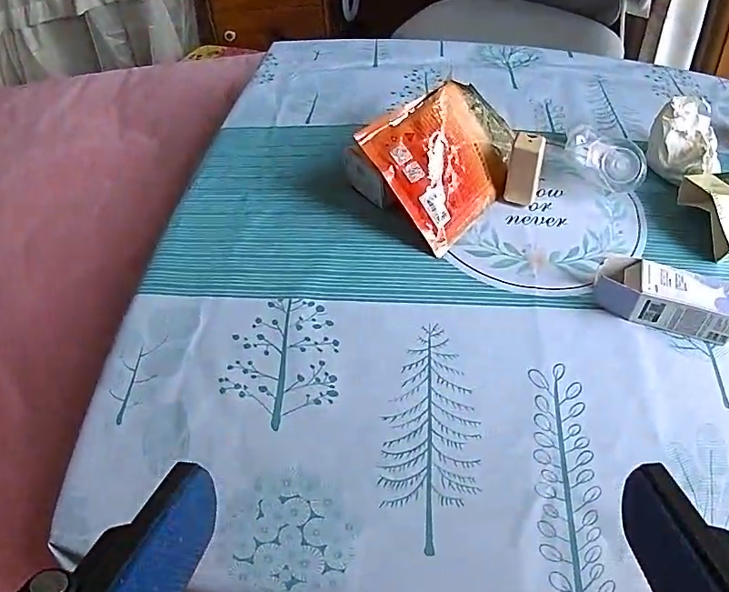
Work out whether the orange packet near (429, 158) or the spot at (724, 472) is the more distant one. the orange packet near (429, 158)
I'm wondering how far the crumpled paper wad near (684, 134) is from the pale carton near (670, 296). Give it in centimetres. 19.2 cm
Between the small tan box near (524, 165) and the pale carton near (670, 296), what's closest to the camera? the pale carton
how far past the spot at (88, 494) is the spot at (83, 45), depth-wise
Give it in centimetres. 110.4 cm
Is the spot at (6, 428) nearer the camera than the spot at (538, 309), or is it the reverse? the spot at (538, 309)
